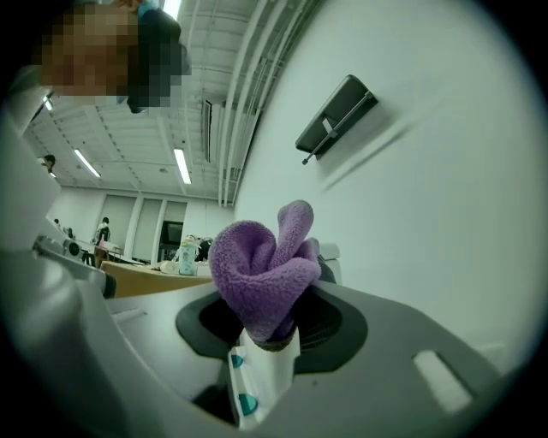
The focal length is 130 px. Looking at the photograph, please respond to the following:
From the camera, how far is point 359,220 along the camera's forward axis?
0.292m

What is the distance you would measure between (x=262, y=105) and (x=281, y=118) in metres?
0.908

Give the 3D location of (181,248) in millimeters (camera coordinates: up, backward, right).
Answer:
(-175, -573, -480)

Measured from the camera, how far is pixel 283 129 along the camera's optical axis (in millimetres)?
802

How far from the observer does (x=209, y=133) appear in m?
1.819

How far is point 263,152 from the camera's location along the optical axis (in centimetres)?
125.3

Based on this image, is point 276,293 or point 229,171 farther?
point 229,171

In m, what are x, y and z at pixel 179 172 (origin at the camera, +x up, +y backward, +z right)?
(1.032, -2.664, -2.335)

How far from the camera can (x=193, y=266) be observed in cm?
58.1

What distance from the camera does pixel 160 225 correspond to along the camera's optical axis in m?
3.257

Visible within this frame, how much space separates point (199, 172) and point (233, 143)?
5.556ft

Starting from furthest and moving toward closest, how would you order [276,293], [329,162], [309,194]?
[309,194] > [329,162] > [276,293]

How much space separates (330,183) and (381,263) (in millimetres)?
270

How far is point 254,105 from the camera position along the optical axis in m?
1.500

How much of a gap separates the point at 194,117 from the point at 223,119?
70.0 cm

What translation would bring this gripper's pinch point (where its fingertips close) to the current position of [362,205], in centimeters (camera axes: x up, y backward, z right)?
(7.5, -18.0, 22.4)

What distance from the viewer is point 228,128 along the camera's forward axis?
173.6 centimetres

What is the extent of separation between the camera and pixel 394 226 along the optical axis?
0.209 m

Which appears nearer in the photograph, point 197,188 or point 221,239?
point 221,239

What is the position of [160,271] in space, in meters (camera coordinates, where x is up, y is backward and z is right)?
(-0.288, -0.496, -0.577)

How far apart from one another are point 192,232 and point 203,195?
4.078 feet

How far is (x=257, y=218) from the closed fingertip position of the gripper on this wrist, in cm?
110.7

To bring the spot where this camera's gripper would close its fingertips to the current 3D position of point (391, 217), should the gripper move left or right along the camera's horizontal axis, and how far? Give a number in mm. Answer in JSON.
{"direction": "right", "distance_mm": 248}

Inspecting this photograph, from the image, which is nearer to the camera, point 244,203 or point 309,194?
point 309,194

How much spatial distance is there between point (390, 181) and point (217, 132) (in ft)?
7.927

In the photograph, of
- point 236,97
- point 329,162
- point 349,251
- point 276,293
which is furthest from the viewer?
point 236,97

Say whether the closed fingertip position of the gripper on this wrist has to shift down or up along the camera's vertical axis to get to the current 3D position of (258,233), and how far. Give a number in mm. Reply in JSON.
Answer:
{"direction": "up", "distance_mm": 40}
